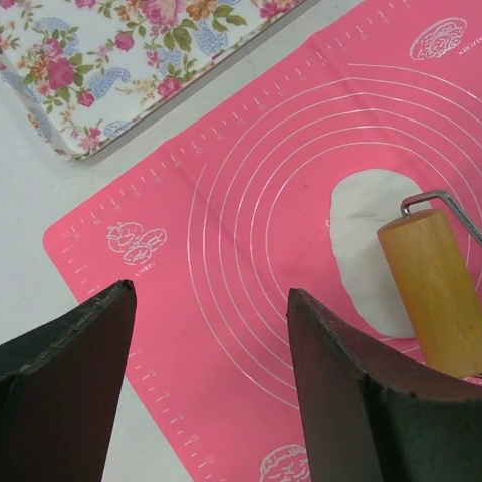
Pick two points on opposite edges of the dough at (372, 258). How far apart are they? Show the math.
Actual size ~ 11.4 cm
Opposite edges: (368, 325), (378, 168)
Size in the image = sqrt((378 - 368)**2 + (325 - 168)**2) = 157 px
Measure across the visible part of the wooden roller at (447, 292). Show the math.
Actual size ~ 3.8 cm
Opposite edges: (405, 309), (472, 283)
Size in the image = sqrt((472 - 405)**2 + (309 - 283)**2) = 72 px
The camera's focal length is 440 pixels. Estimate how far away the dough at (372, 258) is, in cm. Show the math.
Depth = focal length * actual size / size in the image = 440 * 11.4 / 157 = 31.9 cm
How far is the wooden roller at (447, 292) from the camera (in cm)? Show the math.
Depth = focal length * actual size / size in the image = 440 * 3.8 / 72 = 23.2 cm
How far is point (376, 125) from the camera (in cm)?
32.0
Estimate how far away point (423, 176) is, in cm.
31.6
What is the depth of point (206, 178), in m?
0.332
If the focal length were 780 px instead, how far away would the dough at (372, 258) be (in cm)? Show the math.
Depth = focal length * actual size / size in the image = 780 * 11.4 / 157 = 56.6 cm
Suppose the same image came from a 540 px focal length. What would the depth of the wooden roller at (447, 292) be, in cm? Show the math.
Depth = focal length * actual size / size in the image = 540 * 3.8 / 72 = 28.5 cm
